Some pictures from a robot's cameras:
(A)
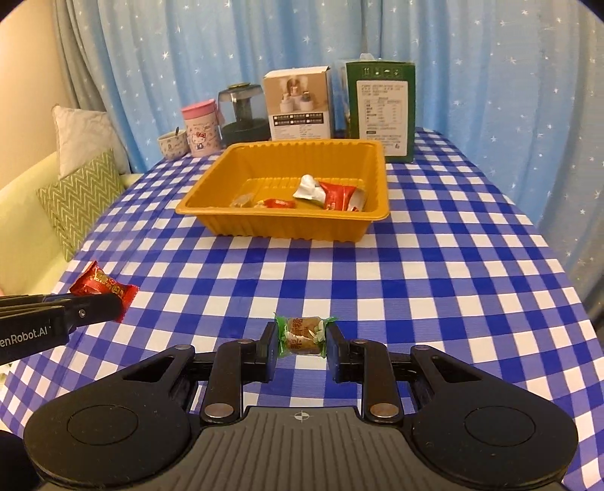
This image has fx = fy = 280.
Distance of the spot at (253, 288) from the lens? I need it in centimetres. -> 31.5 cm
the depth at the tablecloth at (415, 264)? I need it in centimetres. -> 31.3 cm
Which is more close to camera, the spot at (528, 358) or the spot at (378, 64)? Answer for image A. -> the spot at (528, 358)
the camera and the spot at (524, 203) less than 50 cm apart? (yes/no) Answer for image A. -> no
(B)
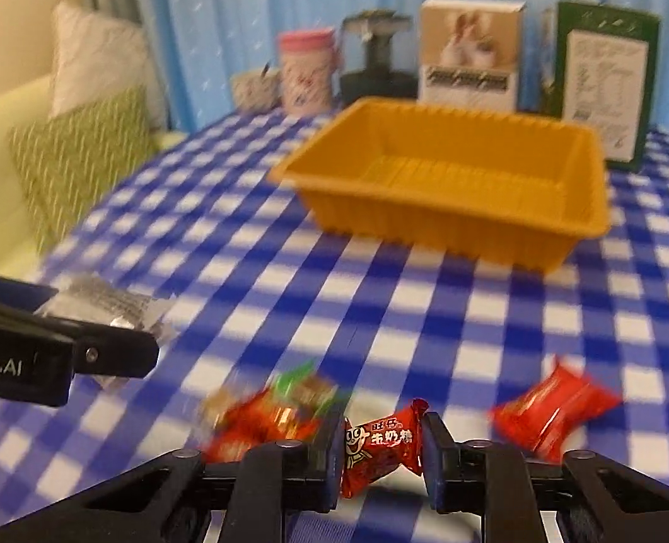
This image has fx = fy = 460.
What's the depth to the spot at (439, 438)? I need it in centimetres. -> 10.3 cm
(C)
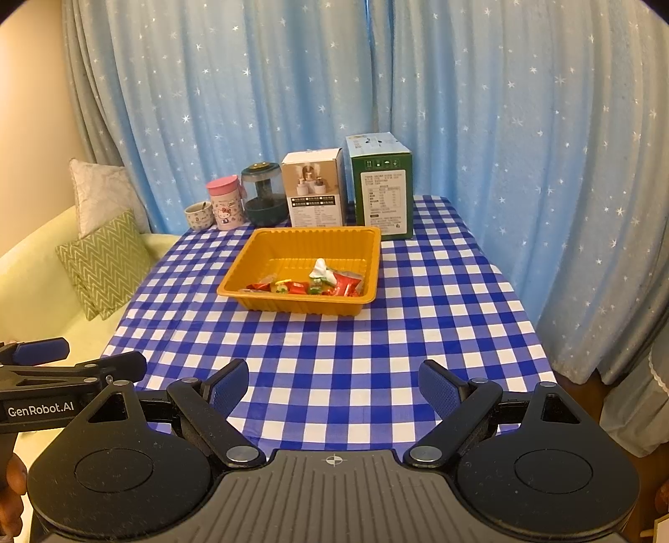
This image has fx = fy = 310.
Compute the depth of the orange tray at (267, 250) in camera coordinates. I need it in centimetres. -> 66.5 cm
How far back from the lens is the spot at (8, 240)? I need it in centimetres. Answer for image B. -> 113.0 cm
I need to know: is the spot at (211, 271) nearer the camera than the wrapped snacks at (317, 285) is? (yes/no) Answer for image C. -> no
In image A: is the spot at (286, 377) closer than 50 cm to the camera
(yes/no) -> yes
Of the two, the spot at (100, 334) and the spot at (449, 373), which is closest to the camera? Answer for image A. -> the spot at (449, 373)
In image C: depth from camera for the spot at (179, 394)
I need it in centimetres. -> 7.9 cm
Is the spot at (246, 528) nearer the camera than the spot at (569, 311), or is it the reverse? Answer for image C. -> the spot at (246, 528)
